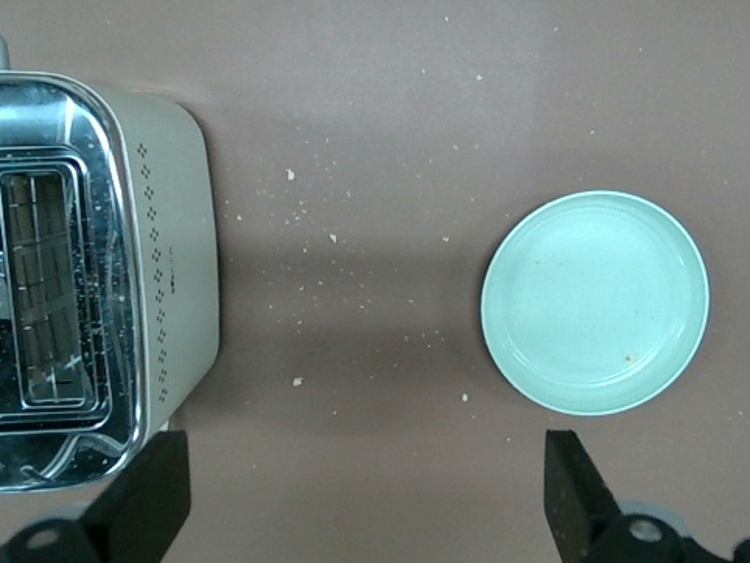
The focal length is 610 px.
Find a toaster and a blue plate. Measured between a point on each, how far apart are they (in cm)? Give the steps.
Toaster: at (53, 300), depth ≈ 37.9 cm
Blue plate: at (596, 286), depth ≈ 53.5 cm
Gap across the image ≈ 39.2 cm
Depth gap = 53.5 - 37.9 = 15.6 cm
Distance = √(gap across the image² + depth gap²) = √(39.2² + 15.6²) = 42.2 cm
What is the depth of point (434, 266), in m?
0.532
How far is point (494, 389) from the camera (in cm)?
54.7
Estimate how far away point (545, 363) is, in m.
0.540
